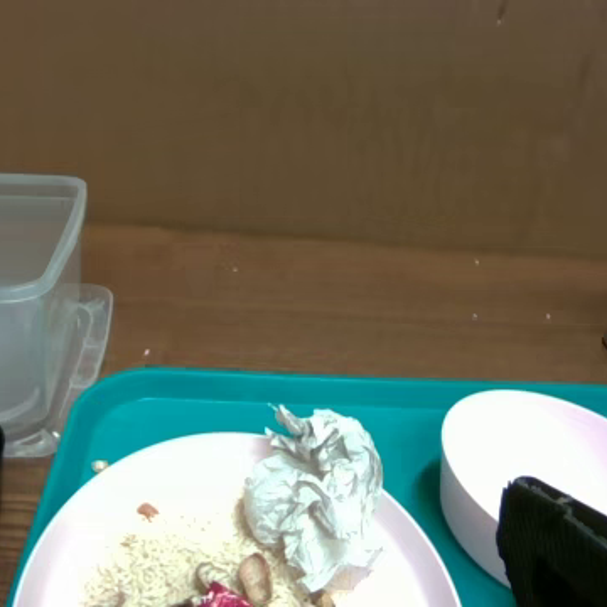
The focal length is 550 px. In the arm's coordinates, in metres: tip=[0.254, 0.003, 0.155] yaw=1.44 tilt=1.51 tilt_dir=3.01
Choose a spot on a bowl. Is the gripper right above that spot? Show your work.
Bowl: pixel (518, 432)
Spot straight below the gripper: below the picture
Gap right in the picture ~ 0.176 m
Gap up in the picture ~ 0.178 m
Picture right, in the arm's axes = (cos(yaw), sin(yaw)) = (cos(1.44), sin(1.44)) = (0.130, 0.991)
Picture up, in the arm's axes = (-sin(yaw), cos(yaw)) = (-0.991, 0.130)
Move = gap right * picture right + gap up * picture up = 0.176 * (0.130, 0.991) + 0.178 * (-0.991, 0.130) = (-0.154, 0.198) m
New position = tip + move = (0.254, 0.003) + (-0.154, 0.198) = (0.100, 0.201) m
Length of the move = sqrt((-0.154)**2 + 0.198**2) = 0.251 m
Lined up (within 0.02 m)? 0.251 >= 0.02, so no
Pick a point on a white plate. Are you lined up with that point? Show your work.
White plate: pixel (181, 474)
Spot straight below the gripper: below the picture
Gap right in the picture ~ -0.019 m
Gap up in the picture ~ 0.149 m
Picture right, in the arm's axes = (cos(yaw), sin(yaw)) = (cos(1.44), sin(1.44)) = (0.130, 0.991)
Picture up, in the arm's axes = (-sin(yaw), cos(yaw)) = (-0.991, 0.130)
Move = gap right * picture right + gap up * picture up = -0.019 * (0.130, 0.991) + 0.149 * (-0.991, 0.130) = (-0.150, 0.001) m
New position = tip + move = (0.254, 0.003) + (-0.150, 0.001) = (0.104, 0.004) m
Length of the move = sqrt((-0.150)**2 + 0.001**2) = 0.150 m
Lined up (within 0.02 m)? 0.150 >= 0.02, so no
